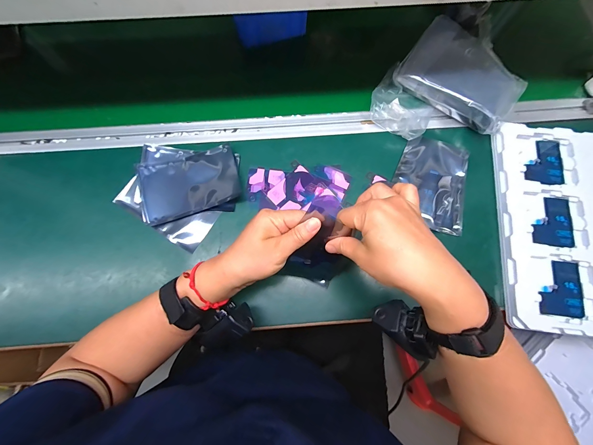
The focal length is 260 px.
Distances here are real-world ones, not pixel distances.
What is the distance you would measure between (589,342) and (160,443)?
2.408ft

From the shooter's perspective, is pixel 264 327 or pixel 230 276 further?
pixel 264 327

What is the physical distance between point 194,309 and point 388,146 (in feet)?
1.25

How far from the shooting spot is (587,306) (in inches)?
14.26

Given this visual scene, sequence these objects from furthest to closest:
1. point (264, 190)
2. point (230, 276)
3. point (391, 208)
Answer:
point (264, 190), point (230, 276), point (391, 208)

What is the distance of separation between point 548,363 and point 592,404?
0.282 ft

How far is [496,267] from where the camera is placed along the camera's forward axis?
0.38 metres

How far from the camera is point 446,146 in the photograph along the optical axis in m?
0.43

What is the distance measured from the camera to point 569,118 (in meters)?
0.45

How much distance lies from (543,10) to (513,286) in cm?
63.8

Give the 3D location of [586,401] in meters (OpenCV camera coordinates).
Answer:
(0.523, 0.323, 0.465)

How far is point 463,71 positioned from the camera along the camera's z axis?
417mm

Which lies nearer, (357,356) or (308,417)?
(308,417)

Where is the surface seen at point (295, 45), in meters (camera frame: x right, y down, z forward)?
(-0.002, -0.380, 0.551)

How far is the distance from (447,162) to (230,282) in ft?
1.25

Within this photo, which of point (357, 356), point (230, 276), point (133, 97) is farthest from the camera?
point (133, 97)

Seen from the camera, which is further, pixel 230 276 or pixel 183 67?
pixel 183 67

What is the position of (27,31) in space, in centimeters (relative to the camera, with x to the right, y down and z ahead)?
(-48.0, -34.1, 46.1)

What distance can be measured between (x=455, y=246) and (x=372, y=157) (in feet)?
0.62

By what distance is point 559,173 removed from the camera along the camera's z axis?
1.342ft

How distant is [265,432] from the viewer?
0.686 feet

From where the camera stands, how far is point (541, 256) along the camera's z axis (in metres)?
0.38

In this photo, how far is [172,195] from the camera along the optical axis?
392 millimetres
